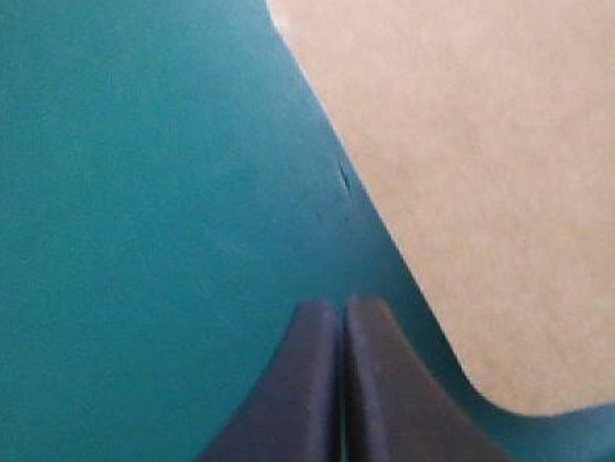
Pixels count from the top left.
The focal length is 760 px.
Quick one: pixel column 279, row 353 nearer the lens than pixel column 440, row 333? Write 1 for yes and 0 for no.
1
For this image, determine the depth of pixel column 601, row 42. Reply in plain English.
20.3 cm from the camera.
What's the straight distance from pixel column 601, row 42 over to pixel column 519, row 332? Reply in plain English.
They're about 8.3 cm apart.
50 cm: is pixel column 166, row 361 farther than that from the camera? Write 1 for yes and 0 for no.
0
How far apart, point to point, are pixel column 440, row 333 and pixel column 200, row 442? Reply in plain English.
About 7.6 cm.
